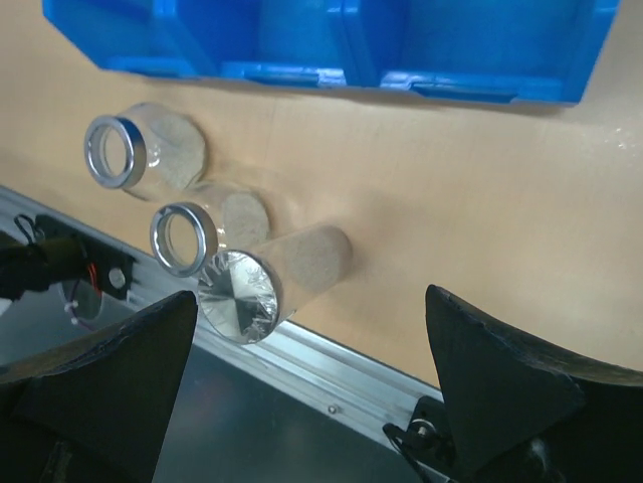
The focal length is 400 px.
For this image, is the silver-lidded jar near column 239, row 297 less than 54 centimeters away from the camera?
Yes.
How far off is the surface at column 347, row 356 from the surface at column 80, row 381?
36 centimeters.
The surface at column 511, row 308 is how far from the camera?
34 centimeters.
